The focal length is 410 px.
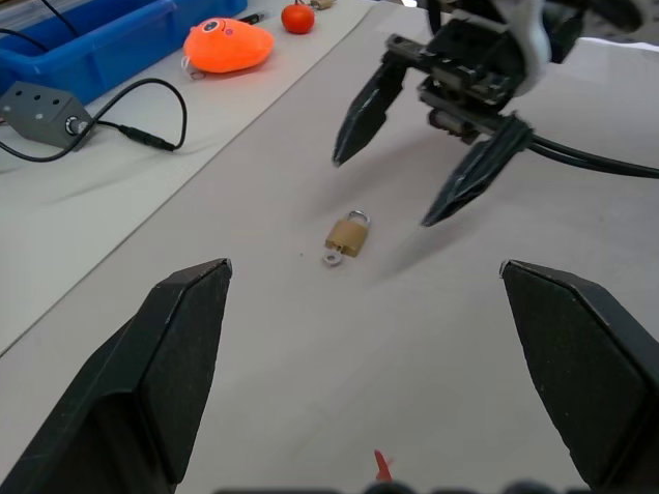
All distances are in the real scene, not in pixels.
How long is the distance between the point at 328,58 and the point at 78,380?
512 millimetres

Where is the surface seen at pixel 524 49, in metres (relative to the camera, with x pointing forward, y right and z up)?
(0.214, 0.103, 0.105)

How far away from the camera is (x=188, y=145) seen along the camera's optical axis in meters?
0.379

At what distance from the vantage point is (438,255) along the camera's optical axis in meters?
0.284

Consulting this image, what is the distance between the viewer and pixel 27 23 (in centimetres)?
40.6

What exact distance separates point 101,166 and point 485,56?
0.321 metres

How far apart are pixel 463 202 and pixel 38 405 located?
0.254 m

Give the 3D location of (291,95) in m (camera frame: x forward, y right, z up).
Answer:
(0.443, -0.041, 0.165)

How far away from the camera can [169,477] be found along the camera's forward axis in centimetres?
6.8

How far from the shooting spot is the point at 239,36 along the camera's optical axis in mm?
457

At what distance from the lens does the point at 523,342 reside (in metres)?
0.094

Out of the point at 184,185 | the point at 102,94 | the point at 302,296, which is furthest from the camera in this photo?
the point at 102,94

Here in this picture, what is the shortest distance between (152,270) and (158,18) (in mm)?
354

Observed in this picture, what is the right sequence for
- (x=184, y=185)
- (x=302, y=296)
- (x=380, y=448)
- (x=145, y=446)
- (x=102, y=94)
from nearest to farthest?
(x=145, y=446), (x=380, y=448), (x=302, y=296), (x=184, y=185), (x=102, y=94)

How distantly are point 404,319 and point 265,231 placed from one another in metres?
0.120

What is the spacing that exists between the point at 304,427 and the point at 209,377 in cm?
13.8

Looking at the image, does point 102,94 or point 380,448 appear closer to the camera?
point 380,448

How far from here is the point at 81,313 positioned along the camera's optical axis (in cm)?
25.2

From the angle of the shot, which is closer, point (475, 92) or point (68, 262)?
point (475, 92)

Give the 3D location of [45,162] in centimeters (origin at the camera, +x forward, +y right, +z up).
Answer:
(35.7, -25.1, 7.5)

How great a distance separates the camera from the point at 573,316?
0.073m

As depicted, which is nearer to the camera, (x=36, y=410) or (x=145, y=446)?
(x=145, y=446)

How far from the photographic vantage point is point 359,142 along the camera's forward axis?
29.2cm
